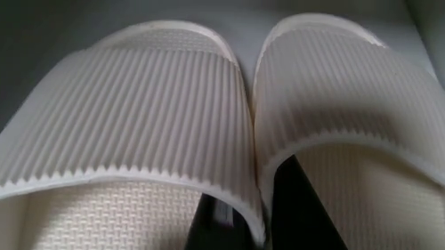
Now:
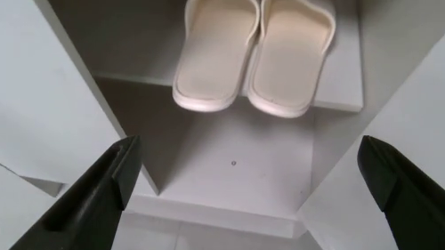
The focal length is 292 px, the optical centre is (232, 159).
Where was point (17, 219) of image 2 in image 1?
out of view
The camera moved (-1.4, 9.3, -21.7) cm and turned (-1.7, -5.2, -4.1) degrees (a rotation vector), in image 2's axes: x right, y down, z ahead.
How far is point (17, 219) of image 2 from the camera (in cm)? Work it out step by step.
In image 1: out of view, so can't triangulate
Estimated depth ≈ 61.0 cm
